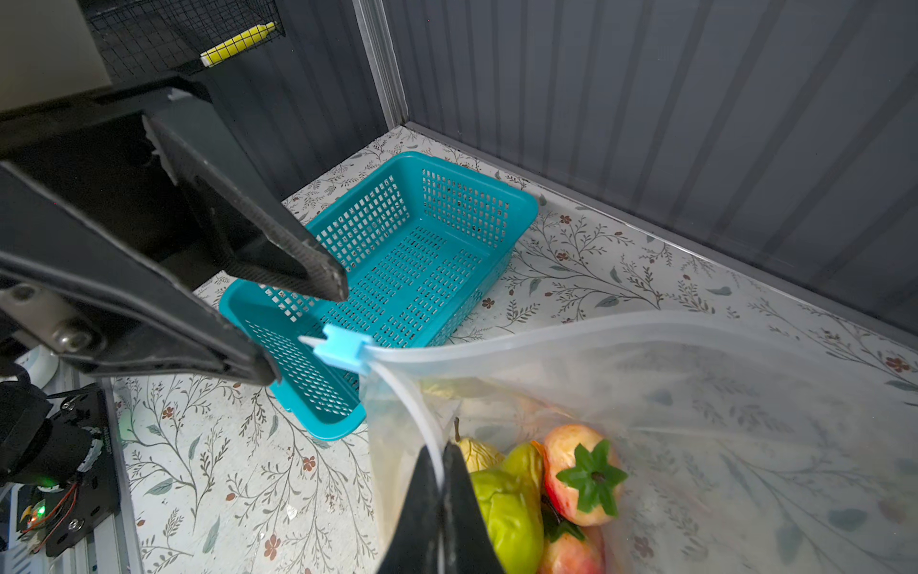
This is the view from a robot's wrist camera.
Judging by the image, how wide do you think the food at (584, 477) is in mm? Use a full sentence.

The food at (584, 477) is roughly 54mm across.

I'm trying to tell which is farther from the camera, the teal basket at (422, 232) or the food at (584, 477). Use a full sentence.

From the camera's viewpoint, the farther of the teal basket at (422, 232) and the food at (584, 477) is the teal basket.

